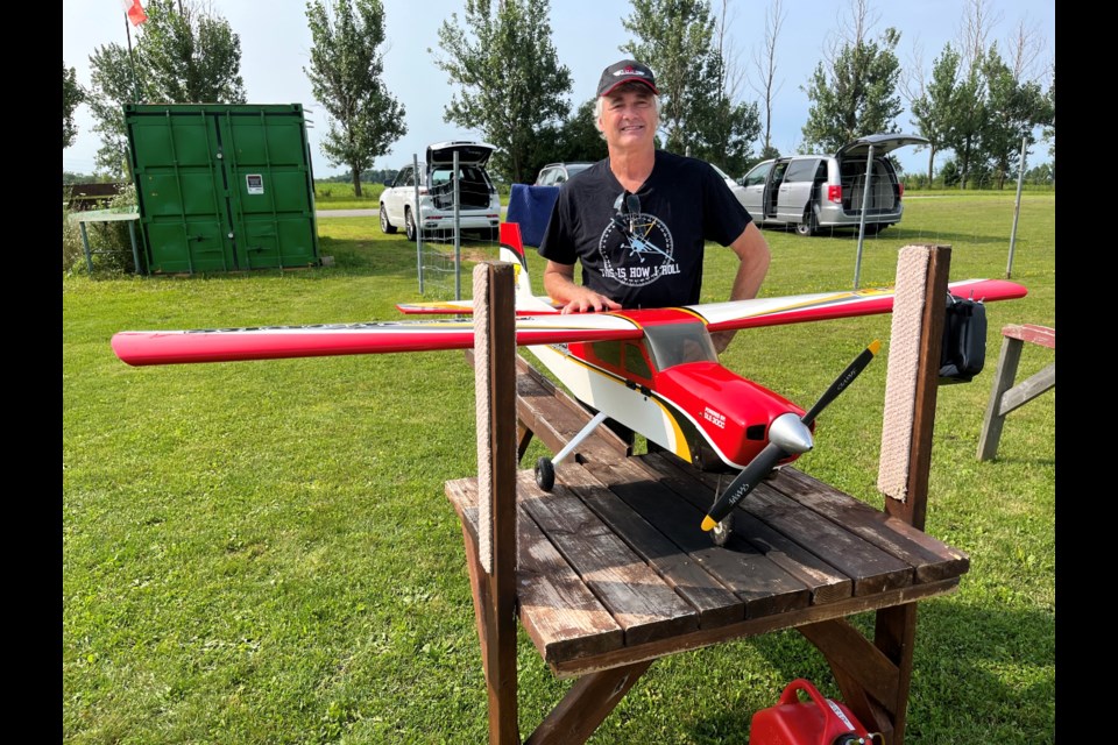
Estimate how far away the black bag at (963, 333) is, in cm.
228.7
